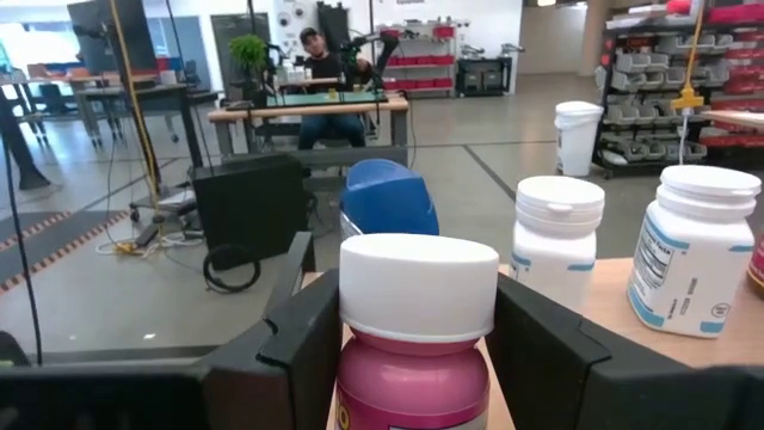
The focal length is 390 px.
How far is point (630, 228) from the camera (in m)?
2.592
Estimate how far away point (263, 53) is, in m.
2.410
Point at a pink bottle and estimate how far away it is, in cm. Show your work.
Location: (418, 280)
Endpoints: (354, 331), (484, 335)
Apparent size = √((484 - 354)² + (335 - 331)²) = 130 px
True size ≈ 2.8 cm
Depth = focal length · true size / apparent size = 390 · 2.8 / 130 = 8.4 cm
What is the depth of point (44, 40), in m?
4.505
